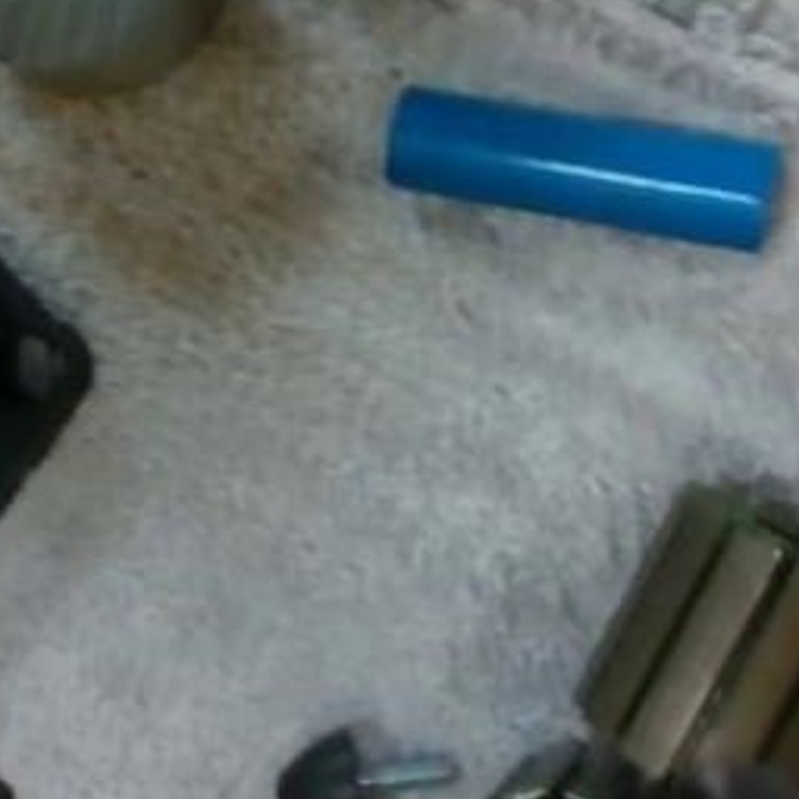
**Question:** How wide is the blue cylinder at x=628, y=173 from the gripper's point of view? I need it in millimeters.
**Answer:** 17 mm

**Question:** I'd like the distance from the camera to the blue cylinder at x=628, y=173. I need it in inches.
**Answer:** 12.4 in

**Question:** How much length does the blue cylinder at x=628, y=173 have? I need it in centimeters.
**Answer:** 6.5 cm

